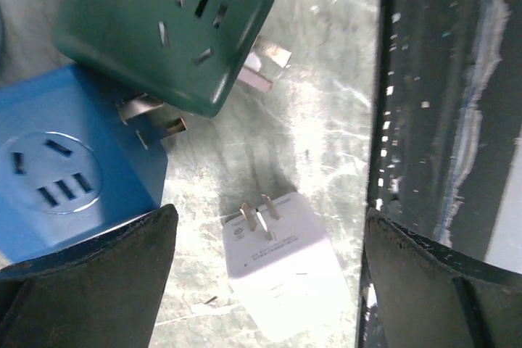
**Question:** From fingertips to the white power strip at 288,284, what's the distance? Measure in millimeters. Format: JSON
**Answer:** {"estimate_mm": 41}

